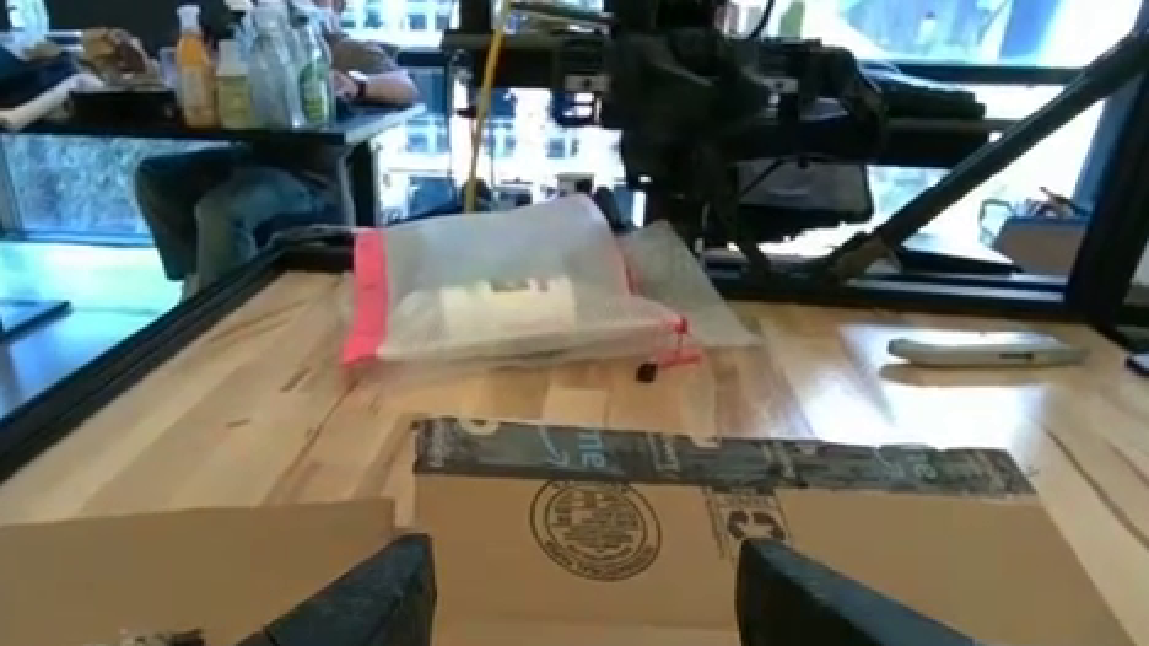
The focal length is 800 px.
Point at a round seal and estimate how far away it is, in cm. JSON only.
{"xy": [595, 524], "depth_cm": 31.7}
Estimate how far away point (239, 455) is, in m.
0.452
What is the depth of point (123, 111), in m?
2.089
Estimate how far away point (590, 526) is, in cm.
31.5
